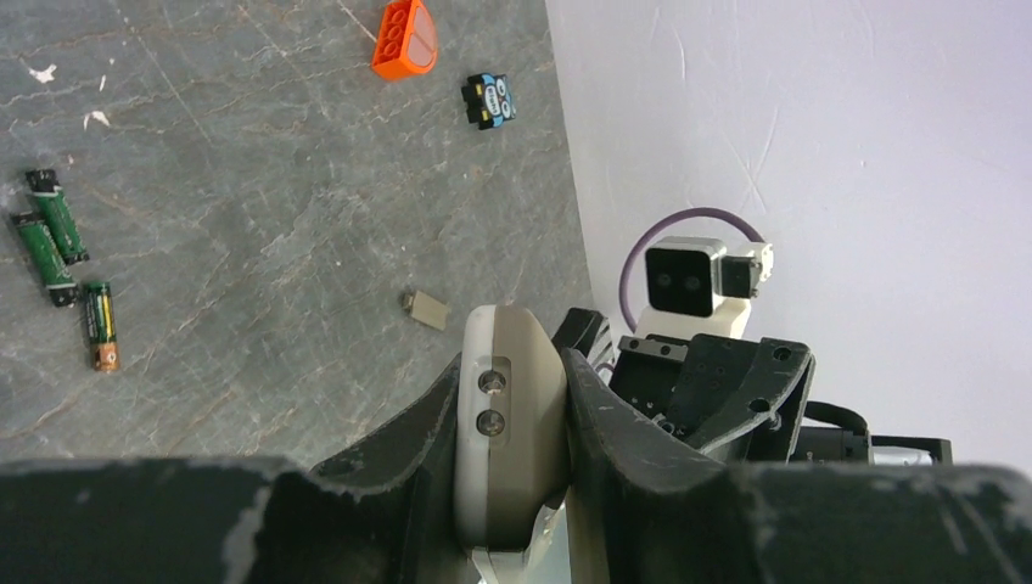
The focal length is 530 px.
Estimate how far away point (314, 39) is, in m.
0.370
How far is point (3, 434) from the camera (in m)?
0.222
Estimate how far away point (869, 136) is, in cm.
63.2
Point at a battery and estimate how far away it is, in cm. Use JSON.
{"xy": [31, 224], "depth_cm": 22.5}
